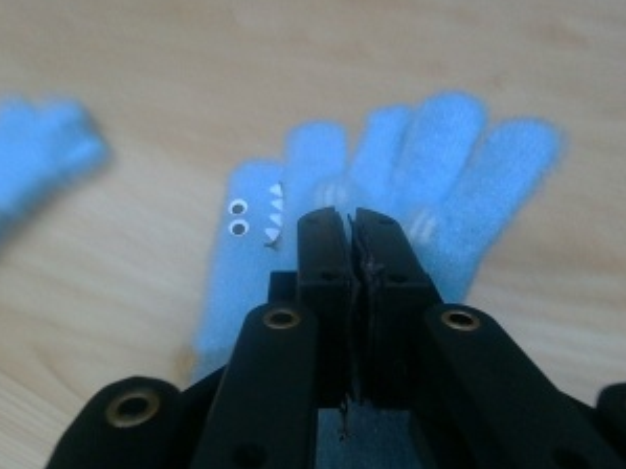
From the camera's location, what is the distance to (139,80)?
0.250 metres

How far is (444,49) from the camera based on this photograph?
0.276 metres

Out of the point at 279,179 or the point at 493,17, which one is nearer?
the point at 279,179

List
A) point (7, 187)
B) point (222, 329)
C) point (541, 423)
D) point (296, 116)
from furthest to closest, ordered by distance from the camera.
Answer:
point (296, 116) → point (7, 187) → point (222, 329) → point (541, 423)

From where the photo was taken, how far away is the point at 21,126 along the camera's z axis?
221 mm

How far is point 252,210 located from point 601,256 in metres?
0.153

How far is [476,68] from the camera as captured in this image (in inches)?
10.52

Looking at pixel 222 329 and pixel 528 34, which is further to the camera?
pixel 528 34

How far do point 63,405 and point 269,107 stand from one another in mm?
166

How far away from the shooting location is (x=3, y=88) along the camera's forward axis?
243 millimetres

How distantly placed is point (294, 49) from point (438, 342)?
24.3 cm

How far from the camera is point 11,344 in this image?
0.549 ft

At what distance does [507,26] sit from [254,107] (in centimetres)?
17.7

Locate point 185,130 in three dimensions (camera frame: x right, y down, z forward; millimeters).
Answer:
(-65, -53, 230)

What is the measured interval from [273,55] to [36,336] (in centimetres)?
19.3

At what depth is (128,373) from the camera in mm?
163

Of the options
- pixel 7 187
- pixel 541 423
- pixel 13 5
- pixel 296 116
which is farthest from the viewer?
pixel 13 5

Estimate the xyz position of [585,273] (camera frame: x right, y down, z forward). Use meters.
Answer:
(0.115, 0.016, 0.195)

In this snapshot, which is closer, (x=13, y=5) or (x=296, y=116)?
(x=296, y=116)

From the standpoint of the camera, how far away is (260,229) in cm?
19.8

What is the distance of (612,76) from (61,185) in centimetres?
30.7

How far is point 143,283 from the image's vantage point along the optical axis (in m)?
0.183

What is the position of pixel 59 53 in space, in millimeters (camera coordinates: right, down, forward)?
(-150, -107, 262)
